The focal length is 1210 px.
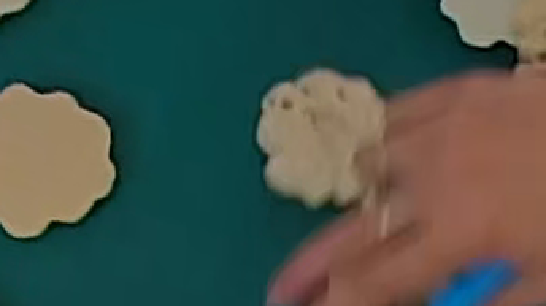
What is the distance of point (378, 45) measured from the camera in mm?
508

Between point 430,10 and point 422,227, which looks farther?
point 430,10

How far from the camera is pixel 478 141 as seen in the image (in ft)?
1.419

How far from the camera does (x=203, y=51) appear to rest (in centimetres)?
51.1

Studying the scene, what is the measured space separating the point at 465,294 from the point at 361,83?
0.109 metres

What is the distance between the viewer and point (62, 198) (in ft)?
1.607

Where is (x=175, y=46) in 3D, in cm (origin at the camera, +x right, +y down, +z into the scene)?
(-4.1, -4.5, 51.2)

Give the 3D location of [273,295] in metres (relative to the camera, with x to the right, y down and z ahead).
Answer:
(0.000, 0.056, 0.477)

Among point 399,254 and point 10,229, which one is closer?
point 399,254

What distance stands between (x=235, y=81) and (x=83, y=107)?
0.207 feet

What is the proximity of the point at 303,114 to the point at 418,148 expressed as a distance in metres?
0.066

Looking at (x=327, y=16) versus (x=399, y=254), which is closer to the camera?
(x=399, y=254)

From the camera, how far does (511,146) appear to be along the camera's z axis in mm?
425

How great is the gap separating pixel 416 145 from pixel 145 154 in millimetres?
116

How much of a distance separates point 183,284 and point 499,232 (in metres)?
0.131

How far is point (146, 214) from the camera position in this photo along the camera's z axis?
0.492 m

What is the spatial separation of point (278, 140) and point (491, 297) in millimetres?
113

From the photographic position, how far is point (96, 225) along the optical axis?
1.607 ft

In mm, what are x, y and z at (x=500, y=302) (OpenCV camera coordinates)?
(85, 56, 445)

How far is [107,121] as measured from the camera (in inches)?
19.63

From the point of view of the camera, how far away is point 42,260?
486 millimetres
